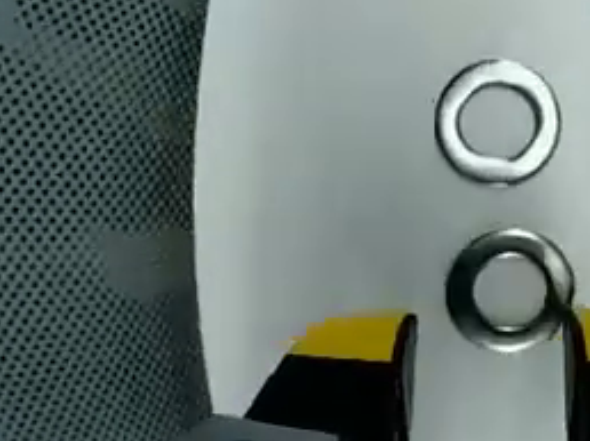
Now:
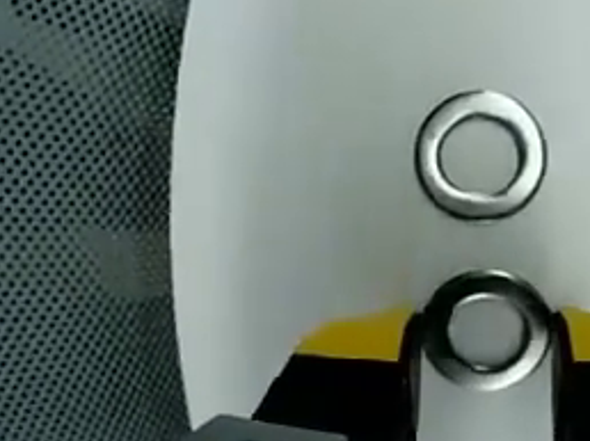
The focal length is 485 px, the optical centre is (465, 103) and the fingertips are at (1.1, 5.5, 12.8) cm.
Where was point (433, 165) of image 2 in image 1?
[452, 131]
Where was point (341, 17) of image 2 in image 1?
out of view
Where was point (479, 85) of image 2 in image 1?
[495, 54]
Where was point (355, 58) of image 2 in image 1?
[375, 33]
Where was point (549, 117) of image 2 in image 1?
[563, 84]
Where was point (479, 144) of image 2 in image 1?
[496, 111]
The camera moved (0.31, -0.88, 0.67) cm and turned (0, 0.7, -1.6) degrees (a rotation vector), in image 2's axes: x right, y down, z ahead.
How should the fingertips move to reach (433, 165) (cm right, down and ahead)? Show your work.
Same point in image 1: (452, 131)
Lens distortion: small
With the camera's turn undone = (452, 131) rotated by (0, -0.7, 1.6) degrees = (445, 131)
Parallax in y = 131 − 165 = -34 px
Pixels from centre = 131 − 103 = 28 px
Depth = (focal length × move down − pixels from centre × move ahead) ÷ parallax = (485 × (-0.88) − 28 × 0.67) ÷ (-34) = (-426.8 − 18.76) ÷ (-34) = -445.56 ÷ (-34) = 13.1 cm
Right of the camera = (x − centre x) × depth ÷ focal length = (433 − 465) × 13.1 ÷ 485 = -0.9 cm
Down from the camera = (y − centre y) × depth ÷ focal length = (165 − 103) × 13.1 ÷ 485 = 1.7 cm
Offset = (right, down, depth) − fingertips = (-0.9, 1.7, 13.1) − (1.1, 5.5, 12.8) = (-2.0, -3.8, 0.3) cm
Would closing now pinch that exact spot? no
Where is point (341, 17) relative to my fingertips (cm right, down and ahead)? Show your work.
Same point in image 1: out of view, so can't triangulate
Estimated depth ≈ 14.3 cm
Right of the camera ≈ -3.8 cm
Down from the camera ≈ -2.6 cm
Offset = (right, down, depth) − fingertips = (-3.8, -2.6, 14.3) − (1.1, 5.5, 12.8) = (-4.9, -8.1, 1.5) cm
Would closing now pinch that exact spot? no
